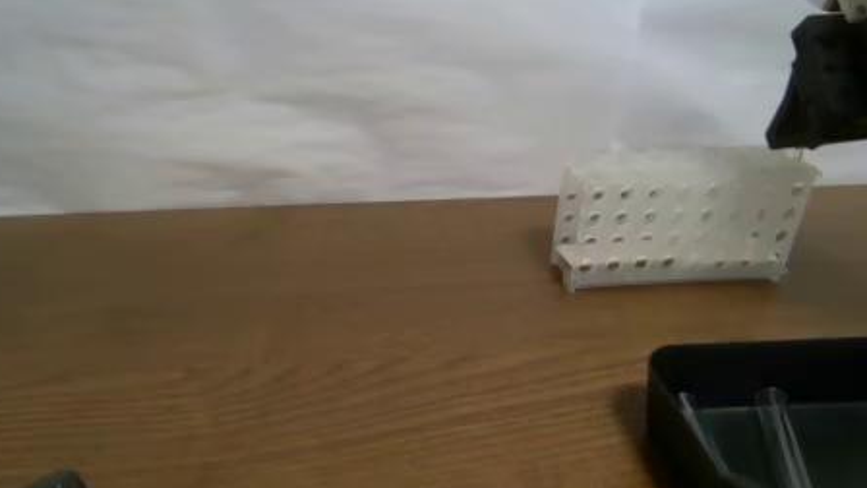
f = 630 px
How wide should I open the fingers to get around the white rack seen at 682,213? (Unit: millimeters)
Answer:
101 millimeters
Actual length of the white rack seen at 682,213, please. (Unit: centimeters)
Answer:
19.3 centimeters
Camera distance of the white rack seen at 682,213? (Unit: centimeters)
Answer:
46.9 centimeters
